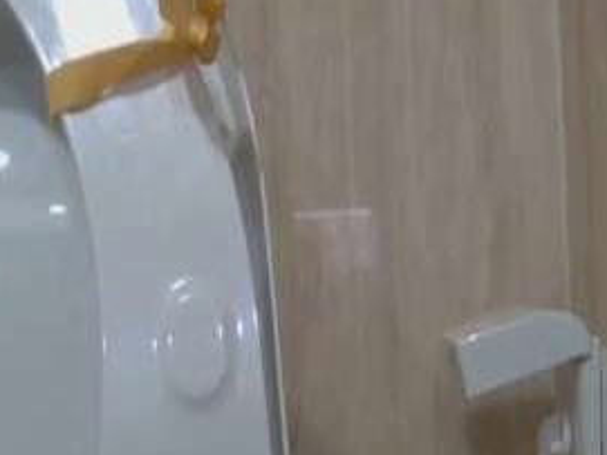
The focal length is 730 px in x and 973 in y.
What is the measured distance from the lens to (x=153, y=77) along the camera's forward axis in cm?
41.4

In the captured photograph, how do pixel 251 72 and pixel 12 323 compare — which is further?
pixel 251 72

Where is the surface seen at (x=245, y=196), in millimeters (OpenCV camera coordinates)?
(-28, -11, 379)

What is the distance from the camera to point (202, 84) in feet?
1.353

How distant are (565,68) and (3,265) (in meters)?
0.502

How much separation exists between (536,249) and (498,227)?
0.132 ft

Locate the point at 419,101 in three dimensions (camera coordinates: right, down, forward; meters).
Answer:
(0.112, -0.088, 0.689)

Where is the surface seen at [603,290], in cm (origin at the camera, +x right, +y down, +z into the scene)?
(28.1, 4.3, 64.9)

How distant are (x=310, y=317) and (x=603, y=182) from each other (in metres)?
0.287

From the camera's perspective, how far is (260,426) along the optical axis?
0.333 metres

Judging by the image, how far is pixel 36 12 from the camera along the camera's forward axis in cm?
42.0

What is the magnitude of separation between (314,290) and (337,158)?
0.311 feet

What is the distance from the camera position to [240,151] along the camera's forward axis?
0.390 m

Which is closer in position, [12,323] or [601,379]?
[12,323]

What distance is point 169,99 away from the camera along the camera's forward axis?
41.0 centimetres

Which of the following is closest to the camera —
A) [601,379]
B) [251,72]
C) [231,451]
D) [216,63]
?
[231,451]

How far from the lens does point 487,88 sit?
2.252ft

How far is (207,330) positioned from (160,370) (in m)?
0.026

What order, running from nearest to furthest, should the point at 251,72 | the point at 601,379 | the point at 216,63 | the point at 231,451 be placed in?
the point at 231,451 < the point at 216,63 < the point at 601,379 < the point at 251,72

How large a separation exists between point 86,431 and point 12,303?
0.072 metres

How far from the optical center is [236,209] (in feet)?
1.217

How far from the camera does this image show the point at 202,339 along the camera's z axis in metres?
0.348

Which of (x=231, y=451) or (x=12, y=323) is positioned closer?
(x=231, y=451)
